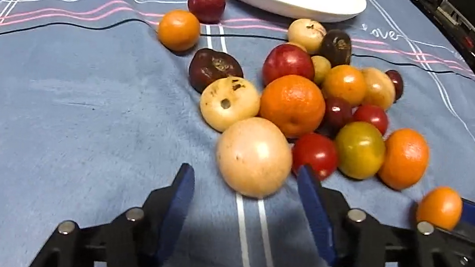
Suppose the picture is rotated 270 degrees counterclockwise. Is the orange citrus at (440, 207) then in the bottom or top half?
bottom
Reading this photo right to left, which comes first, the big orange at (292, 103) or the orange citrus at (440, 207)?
the orange citrus
